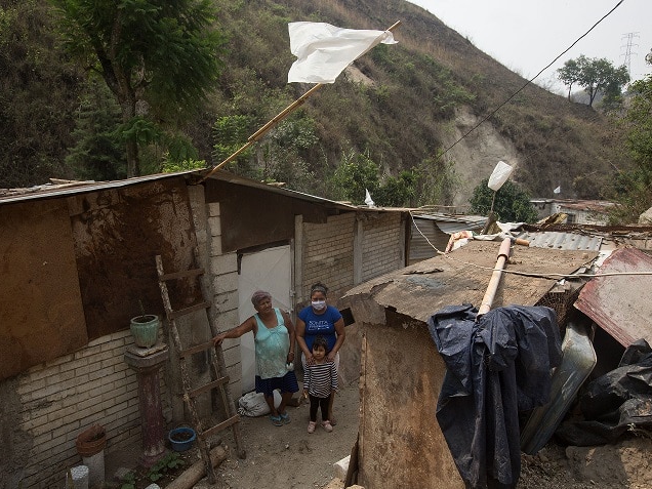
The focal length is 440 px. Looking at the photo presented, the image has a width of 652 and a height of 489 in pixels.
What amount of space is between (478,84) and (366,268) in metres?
30.7

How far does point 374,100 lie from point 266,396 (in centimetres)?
2264

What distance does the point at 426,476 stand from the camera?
319 centimetres

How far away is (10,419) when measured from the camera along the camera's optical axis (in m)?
3.91

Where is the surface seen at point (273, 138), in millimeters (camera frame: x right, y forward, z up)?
(-1946, 16047, 3880)

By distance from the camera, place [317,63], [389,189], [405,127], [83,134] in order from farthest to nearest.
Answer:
[405,127] → [389,189] → [83,134] → [317,63]

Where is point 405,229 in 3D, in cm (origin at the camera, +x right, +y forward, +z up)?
(188, 1044, 36)

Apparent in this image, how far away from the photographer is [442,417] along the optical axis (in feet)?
8.59

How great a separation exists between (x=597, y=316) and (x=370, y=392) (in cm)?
194

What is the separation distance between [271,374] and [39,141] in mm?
10115

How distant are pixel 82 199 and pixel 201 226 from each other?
141 centimetres

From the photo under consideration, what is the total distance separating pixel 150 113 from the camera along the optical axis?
917 centimetres

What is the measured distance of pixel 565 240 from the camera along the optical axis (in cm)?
637

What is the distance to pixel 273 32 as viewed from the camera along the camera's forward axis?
22.5 m

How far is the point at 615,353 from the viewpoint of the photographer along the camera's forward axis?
12.6 feet

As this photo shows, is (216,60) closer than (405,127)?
Yes

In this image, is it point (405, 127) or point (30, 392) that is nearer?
point (30, 392)

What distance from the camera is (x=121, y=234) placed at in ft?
15.3

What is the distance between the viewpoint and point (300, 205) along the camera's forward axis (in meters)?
6.90

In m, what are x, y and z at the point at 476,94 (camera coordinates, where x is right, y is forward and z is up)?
(10.97, 32.34, 10.95)

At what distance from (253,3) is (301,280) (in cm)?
2441

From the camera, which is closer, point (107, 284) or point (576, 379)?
point (576, 379)

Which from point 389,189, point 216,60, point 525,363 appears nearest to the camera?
point 525,363
